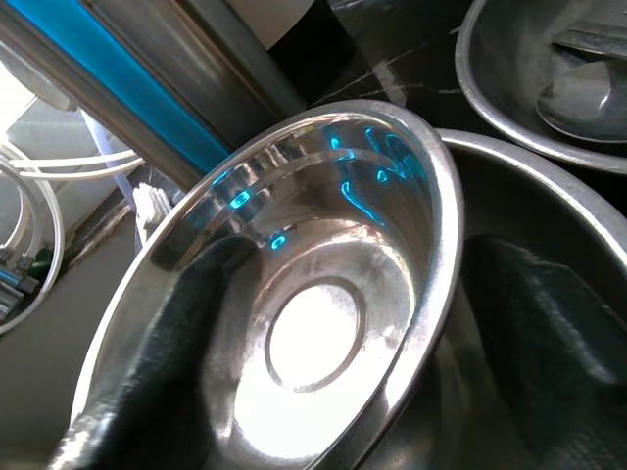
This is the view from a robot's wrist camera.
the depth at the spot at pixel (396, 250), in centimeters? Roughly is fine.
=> Close to 14 centimeters.
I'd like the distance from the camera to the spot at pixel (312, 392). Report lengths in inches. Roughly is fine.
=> 5 inches from the camera.
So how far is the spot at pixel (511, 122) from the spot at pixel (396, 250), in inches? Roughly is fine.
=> The distance is about 2 inches.
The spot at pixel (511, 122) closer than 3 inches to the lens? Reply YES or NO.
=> NO
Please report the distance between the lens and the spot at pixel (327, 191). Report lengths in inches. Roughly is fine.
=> It's roughly 6 inches from the lens.
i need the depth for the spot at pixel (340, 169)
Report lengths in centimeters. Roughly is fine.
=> Approximately 14 centimeters.
